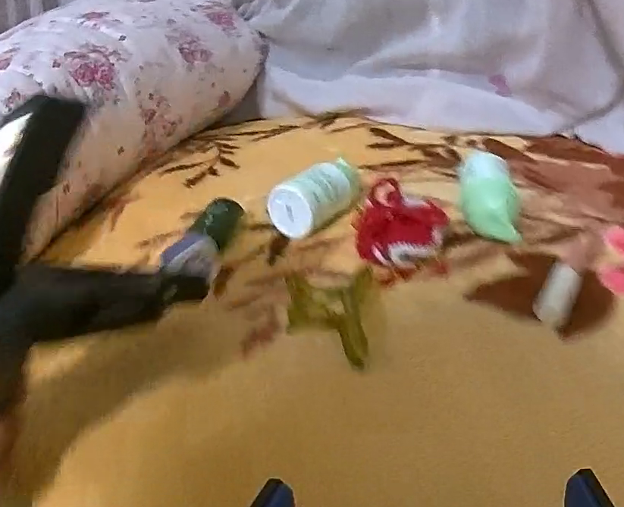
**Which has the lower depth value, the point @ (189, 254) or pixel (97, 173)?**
The point @ (189, 254)

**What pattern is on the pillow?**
pink and red flowers

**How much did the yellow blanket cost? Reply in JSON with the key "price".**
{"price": "can't tell from the photo"}

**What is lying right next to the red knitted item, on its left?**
A white and light green bottle lies just to the left of the red knitted item.

